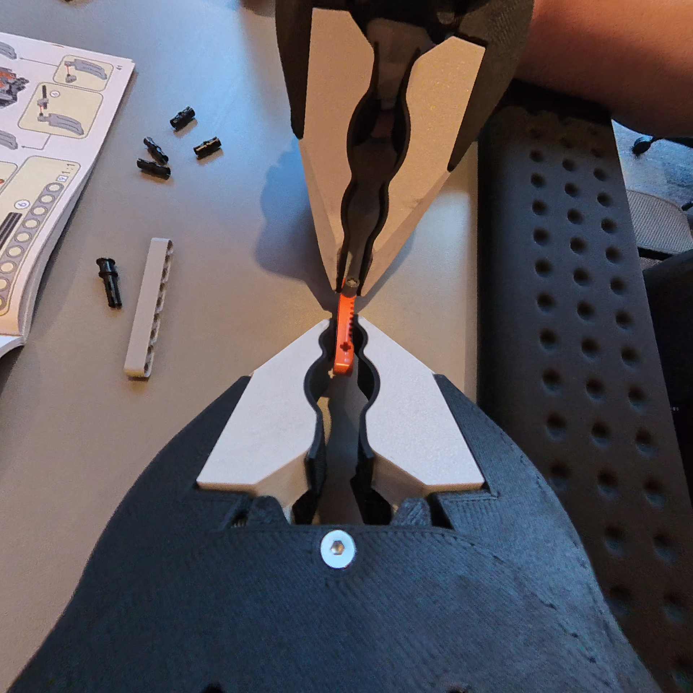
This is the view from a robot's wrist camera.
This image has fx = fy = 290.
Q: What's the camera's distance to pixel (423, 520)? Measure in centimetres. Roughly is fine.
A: 6 cm from the camera.
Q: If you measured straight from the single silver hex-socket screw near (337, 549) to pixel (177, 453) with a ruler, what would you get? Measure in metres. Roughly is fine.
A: Roughly 0.05 m.
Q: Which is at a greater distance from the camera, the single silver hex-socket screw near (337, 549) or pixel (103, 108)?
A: Pixel (103, 108) lies farther out.
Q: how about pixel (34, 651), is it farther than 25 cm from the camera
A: no
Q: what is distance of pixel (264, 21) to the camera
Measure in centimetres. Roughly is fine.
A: It's 21 cm away.
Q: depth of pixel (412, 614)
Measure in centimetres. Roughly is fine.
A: That's 4 cm.
